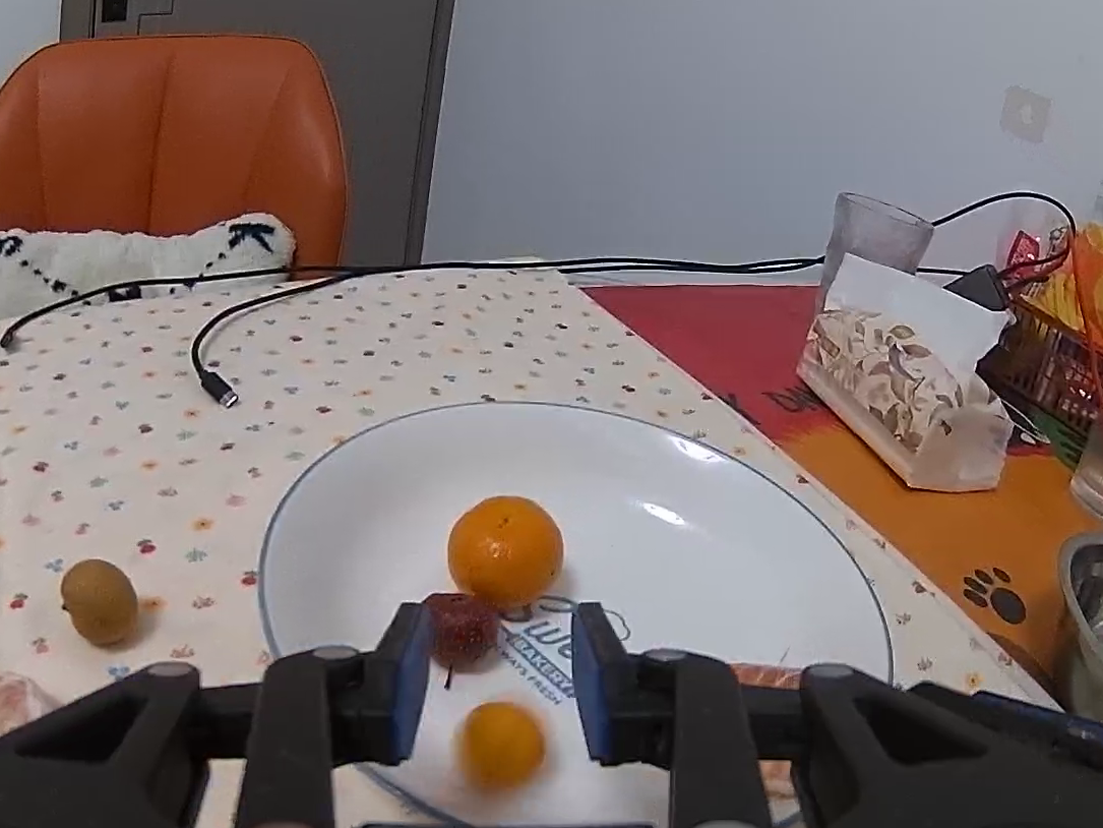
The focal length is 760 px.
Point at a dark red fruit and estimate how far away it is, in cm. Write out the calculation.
Pixel: (461, 628)
Endpoints: (460, 593), (471, 669)
Apparent size = sqrt((471 - 460)^2 + (669 - 593)^2) = 77 px
Actual size ≈ 2.4 cm
Distance from the camera = focal length * actual size / apparent size = 760 * 2.4 / 77 = 23.7 cm
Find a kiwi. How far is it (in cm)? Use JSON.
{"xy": [100, 602], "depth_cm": 21.1}
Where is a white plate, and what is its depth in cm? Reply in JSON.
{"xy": [718, 495], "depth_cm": 29.9}
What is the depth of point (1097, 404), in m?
0.51
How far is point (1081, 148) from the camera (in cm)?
56.4
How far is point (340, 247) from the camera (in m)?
0.74
